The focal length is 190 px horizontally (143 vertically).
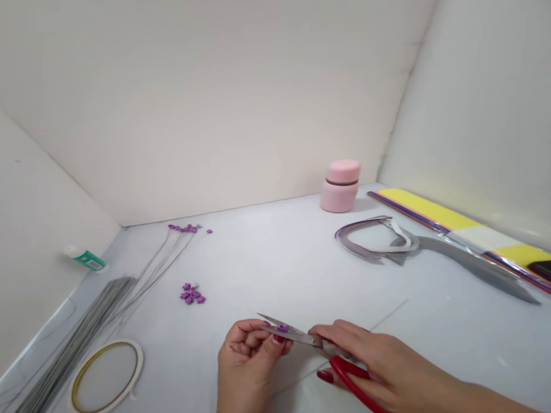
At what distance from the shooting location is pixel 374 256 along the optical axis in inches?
14.75

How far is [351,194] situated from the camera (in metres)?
0.521

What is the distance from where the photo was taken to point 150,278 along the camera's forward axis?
13.39 inches

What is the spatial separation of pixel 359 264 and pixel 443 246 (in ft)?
0.575

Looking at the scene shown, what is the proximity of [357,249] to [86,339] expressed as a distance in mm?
507

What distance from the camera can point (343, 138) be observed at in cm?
65.4

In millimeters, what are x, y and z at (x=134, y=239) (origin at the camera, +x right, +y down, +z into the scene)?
(-378, 120, 444)

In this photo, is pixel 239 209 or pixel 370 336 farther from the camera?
pixel 239 209

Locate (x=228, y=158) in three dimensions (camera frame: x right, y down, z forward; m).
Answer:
(-0.151, -0.202, 0.591)

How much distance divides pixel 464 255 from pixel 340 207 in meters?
0.240

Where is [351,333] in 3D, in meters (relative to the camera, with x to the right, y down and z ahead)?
(0.081, 0.186, 0.222)

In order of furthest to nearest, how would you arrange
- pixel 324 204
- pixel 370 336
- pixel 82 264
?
1. pixel 324 204
2. pixel 82 264
3. pixel 370 336

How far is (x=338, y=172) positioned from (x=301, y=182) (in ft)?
0.618

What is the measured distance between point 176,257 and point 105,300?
15.7 cm

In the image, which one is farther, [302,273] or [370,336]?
[302,273]

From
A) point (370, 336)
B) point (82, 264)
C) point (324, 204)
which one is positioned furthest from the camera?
point (324, 204)

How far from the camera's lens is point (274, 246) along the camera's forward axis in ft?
1.383

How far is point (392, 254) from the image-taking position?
40.2 centimetres

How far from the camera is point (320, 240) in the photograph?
0.441 m

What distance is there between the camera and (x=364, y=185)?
686 mm

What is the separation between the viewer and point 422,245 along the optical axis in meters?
0.434

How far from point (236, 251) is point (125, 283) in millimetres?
241

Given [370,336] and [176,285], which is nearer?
[370,336]
